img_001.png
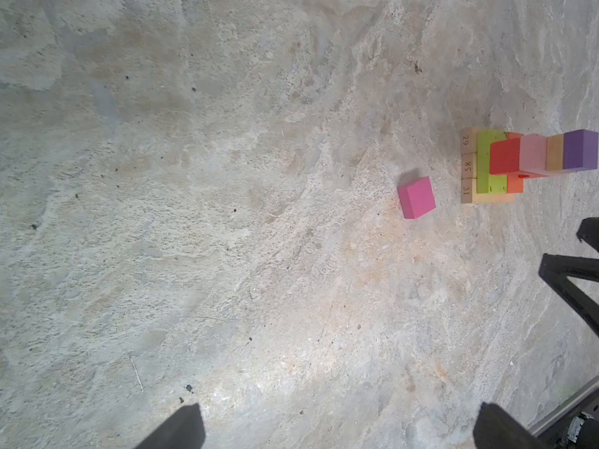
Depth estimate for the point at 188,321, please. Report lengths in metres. 0.231 metres
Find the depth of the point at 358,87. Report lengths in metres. 0.280 metres
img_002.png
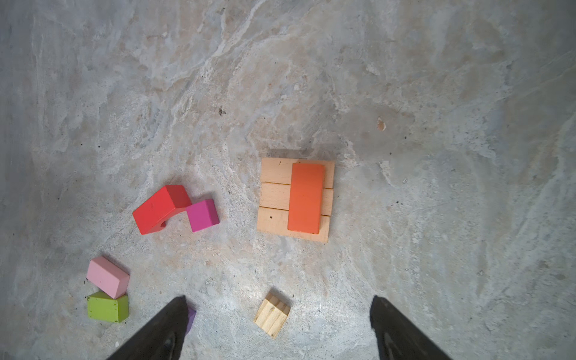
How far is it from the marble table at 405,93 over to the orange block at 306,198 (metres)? 0.131 metres
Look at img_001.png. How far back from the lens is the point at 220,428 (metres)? 0.240 metres
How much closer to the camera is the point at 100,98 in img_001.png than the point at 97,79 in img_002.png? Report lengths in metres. 0.086 metres
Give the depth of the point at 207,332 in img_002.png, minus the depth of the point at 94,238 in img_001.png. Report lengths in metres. 0.044 metres
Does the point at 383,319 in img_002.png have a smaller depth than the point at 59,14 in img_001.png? yes
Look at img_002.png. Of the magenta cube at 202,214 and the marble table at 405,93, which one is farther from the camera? the magenta cube
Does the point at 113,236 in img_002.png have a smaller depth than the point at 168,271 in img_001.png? no
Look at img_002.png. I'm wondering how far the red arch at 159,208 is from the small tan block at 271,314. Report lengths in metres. 0.167 metres
